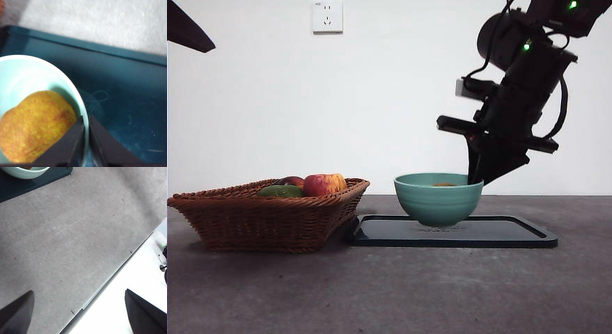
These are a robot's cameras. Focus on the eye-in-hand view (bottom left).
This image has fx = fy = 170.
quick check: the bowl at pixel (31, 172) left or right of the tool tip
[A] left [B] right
[A]
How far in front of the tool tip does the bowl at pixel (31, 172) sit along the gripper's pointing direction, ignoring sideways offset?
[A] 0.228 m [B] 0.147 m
[A]
